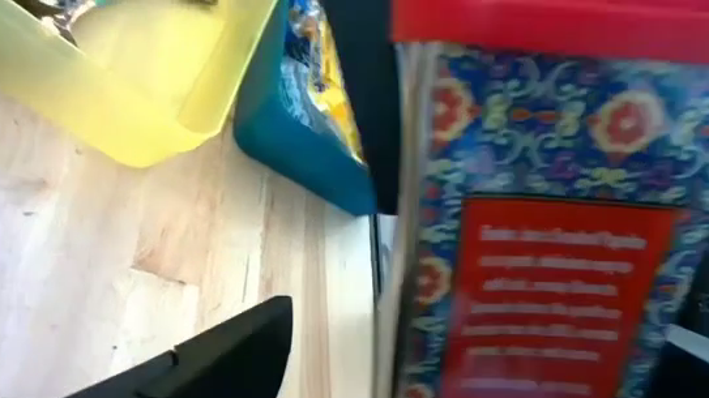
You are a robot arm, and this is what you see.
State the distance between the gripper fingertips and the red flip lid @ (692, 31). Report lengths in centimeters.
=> I'd put it at 7.8 cm.
